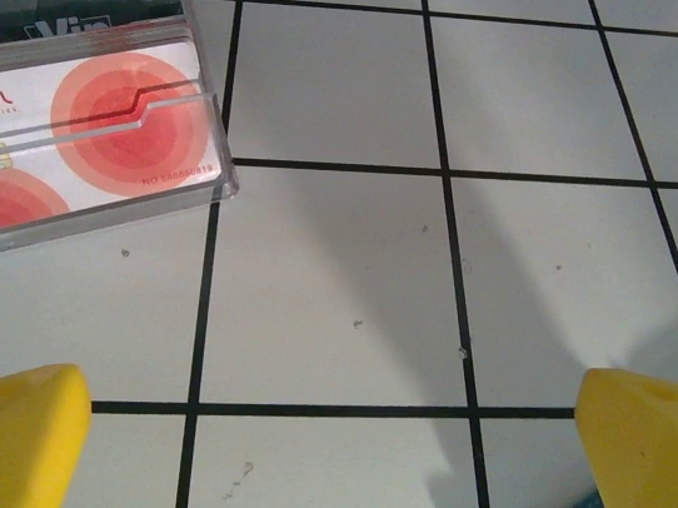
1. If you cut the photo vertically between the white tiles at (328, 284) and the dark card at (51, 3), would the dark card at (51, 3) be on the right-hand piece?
no
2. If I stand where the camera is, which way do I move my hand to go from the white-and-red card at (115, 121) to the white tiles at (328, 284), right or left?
right
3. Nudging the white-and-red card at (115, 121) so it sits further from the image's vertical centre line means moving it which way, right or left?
left
